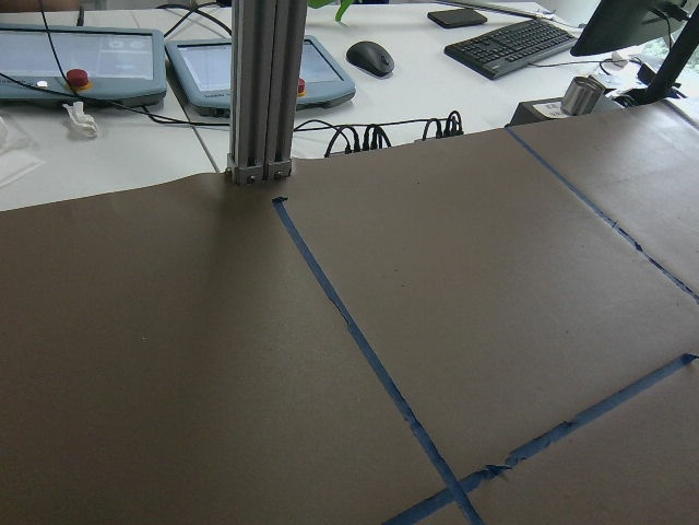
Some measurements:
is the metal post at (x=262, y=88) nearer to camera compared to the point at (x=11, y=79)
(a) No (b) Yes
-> b
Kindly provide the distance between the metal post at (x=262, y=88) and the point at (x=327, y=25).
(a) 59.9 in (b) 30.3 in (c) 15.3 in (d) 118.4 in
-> b
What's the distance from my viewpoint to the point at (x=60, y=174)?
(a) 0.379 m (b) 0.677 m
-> b
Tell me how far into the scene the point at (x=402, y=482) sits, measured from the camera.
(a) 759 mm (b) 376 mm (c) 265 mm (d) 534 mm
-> b
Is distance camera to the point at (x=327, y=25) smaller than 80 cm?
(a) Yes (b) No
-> b
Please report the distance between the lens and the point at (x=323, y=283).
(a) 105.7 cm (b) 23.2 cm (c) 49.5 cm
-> c
